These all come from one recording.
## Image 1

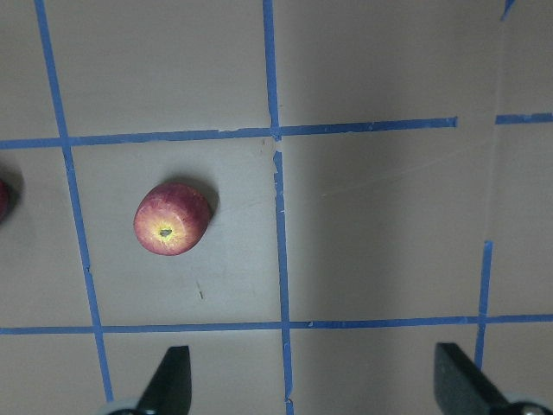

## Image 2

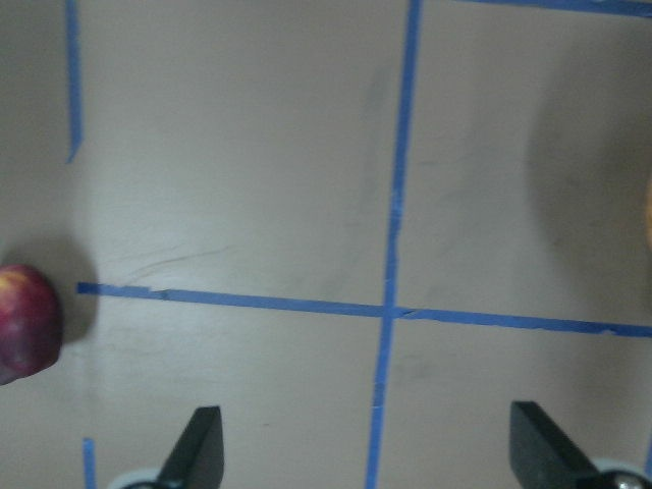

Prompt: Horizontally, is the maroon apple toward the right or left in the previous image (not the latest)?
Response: left

